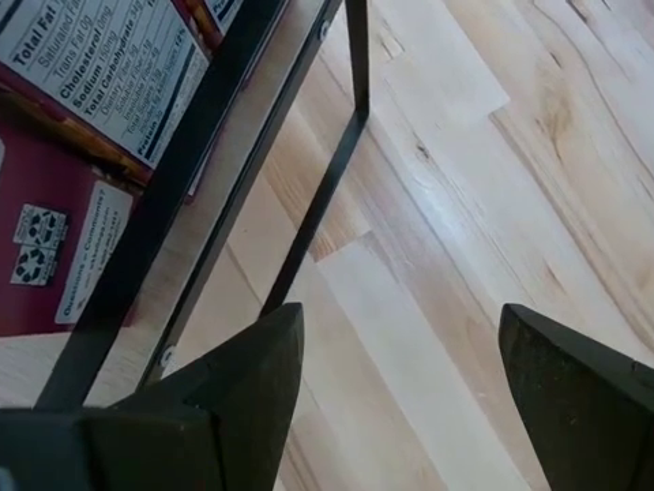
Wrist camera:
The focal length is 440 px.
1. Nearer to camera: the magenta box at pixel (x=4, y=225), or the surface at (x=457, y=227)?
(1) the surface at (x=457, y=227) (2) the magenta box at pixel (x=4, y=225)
(2) the magenta box at pixel (x=4, y=225)
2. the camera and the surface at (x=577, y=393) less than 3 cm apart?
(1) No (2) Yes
(1) No
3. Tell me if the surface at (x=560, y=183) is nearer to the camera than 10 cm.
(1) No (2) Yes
(1) No
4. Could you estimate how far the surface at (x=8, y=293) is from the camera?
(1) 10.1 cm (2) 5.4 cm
(1) 10.1 cm
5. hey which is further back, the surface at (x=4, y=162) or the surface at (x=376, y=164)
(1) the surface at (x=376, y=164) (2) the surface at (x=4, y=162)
(1) the surface at (x=376, y=164)
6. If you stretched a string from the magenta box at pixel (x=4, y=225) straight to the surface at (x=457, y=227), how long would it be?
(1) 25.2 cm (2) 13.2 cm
(1) 25.2 cm
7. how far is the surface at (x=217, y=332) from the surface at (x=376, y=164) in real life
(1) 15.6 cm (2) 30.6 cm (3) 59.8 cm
(1) 15.6 cm
